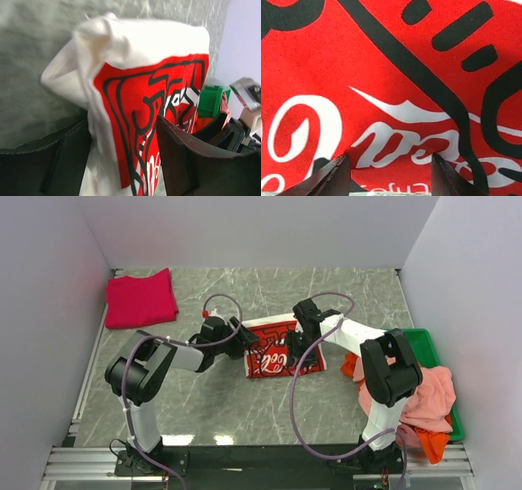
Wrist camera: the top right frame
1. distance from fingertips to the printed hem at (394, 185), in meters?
The gap from the gripper tips to the printed hem at (394, 185) is around 0.013 m.
